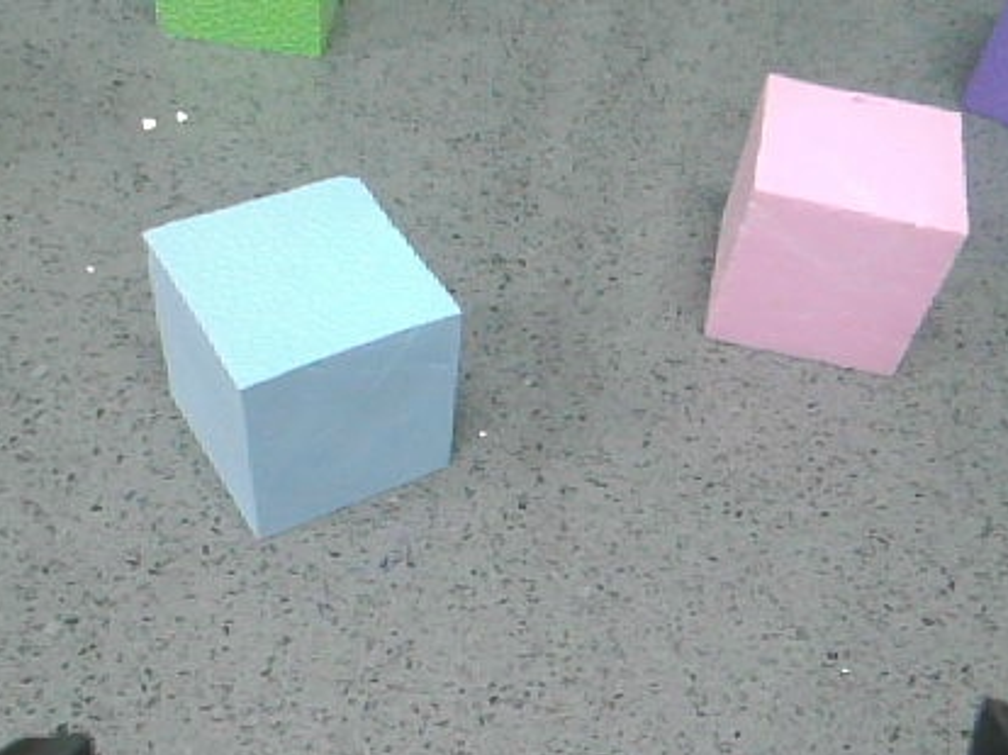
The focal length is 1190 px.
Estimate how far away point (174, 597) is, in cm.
30.9
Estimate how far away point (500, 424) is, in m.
0.36
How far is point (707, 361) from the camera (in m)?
0.38
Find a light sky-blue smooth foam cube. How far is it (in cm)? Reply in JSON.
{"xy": [308, 327], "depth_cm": 28.7}
